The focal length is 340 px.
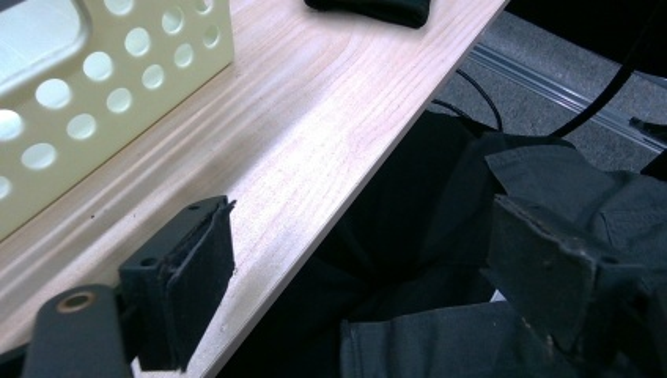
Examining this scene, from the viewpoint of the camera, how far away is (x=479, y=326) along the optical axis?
19.6cm

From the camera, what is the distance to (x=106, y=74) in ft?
0.36

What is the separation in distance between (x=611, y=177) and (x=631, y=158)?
1.16 meters

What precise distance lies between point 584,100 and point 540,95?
0.17 meters

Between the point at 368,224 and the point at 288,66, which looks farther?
the point at 368,224

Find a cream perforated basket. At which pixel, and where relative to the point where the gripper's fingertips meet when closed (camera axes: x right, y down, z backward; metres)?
(118, 77), offset (-0.081, -0.045, 0.000)

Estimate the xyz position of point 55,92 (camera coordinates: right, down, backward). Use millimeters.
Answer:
(-80, -28, -98)

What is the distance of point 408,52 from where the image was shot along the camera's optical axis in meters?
0.18

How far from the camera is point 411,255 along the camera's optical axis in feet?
0.85

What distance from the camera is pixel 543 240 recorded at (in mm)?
74

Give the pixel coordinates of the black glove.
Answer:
[370, 8]

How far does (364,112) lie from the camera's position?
0.519ft

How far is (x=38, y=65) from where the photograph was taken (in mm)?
90

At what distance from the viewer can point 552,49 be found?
1342 mm

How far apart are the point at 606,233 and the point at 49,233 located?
28.9 cm

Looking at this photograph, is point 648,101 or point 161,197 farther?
point 648,101

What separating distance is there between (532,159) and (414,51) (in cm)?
14.9

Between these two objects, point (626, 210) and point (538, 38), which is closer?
point (626, 210)

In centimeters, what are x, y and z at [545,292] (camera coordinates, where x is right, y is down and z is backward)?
(4.6, 2.2, -7.4)
